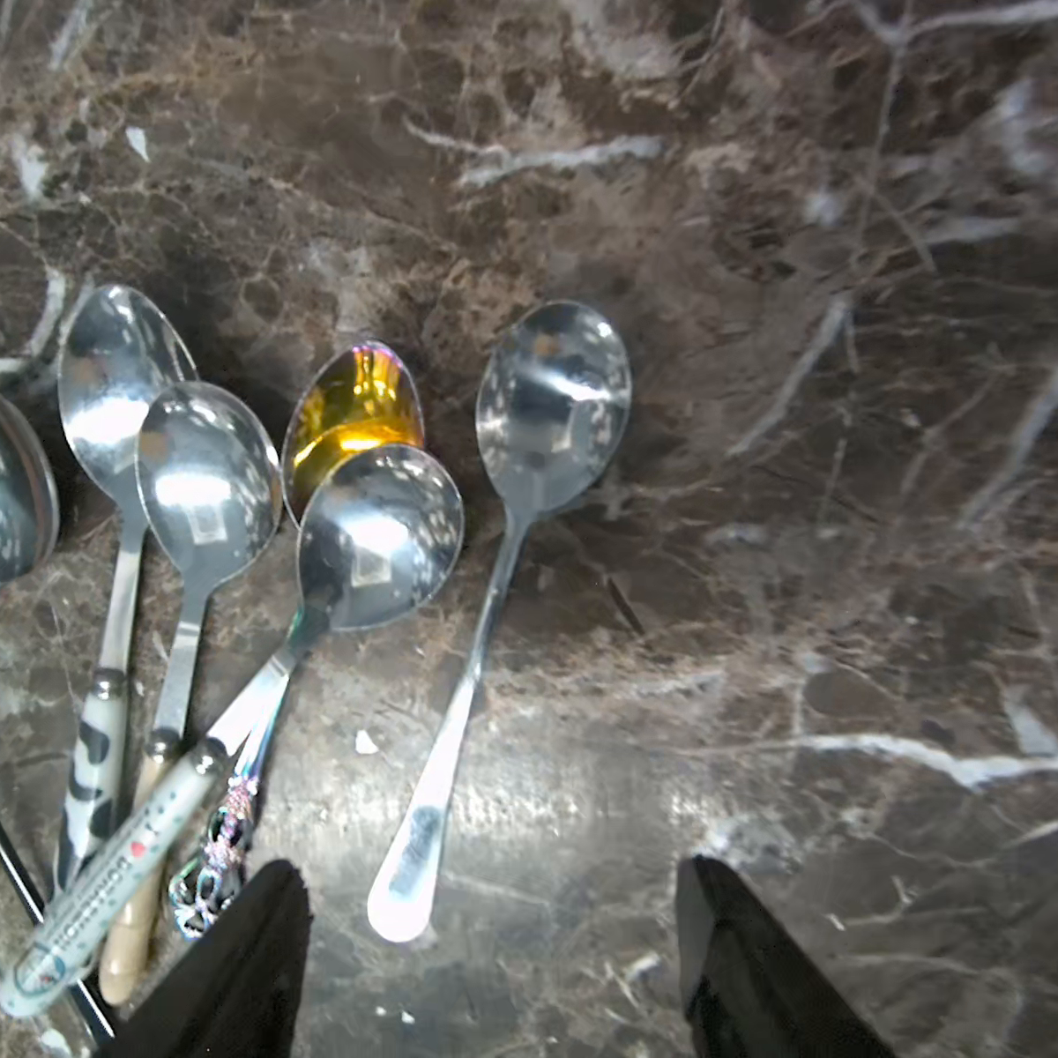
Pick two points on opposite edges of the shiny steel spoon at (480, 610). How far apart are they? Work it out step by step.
Physical size ≈ 16.8 cm
Endpoints: (372, 925), (586, 307)
Size in pixels = √((586 − 372)² + (925 − 307)²) = 654 px
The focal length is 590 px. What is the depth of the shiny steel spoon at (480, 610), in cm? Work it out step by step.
Distance from the camera = focal length × physical size / size in pixels = 590 × 16.8 / 654 = 15.2 cm
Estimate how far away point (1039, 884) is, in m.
0.152
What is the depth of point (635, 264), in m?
0.144
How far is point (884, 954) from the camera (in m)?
0.158
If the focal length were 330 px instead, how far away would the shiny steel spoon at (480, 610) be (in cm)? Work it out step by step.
Distance from the camera = focal length × physical size / size in pixels = 330 × 16.8 / 654 = 8.5 cm
